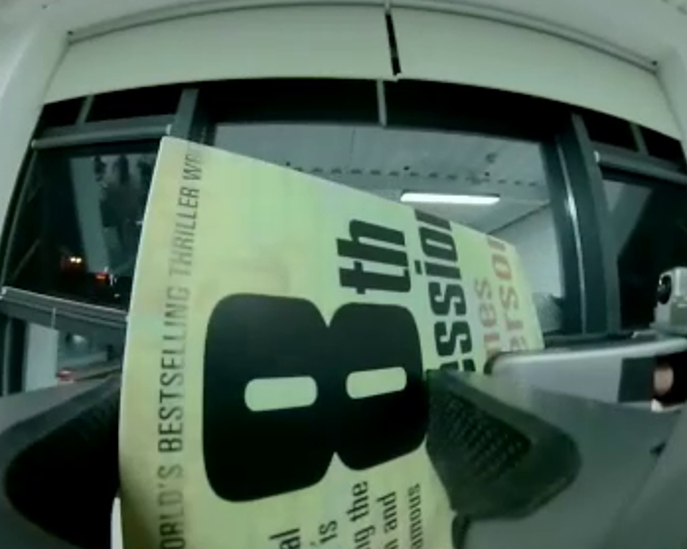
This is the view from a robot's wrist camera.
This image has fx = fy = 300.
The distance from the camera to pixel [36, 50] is 71.1 centimeters.
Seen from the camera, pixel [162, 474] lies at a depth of 6.9 centimeters.
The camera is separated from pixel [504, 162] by 312.6 centimeters.
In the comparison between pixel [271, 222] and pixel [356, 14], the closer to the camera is pixel [271, 222].
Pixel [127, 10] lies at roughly 86.6 centimeters from the camera.
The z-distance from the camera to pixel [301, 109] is 123.3 centimeters.
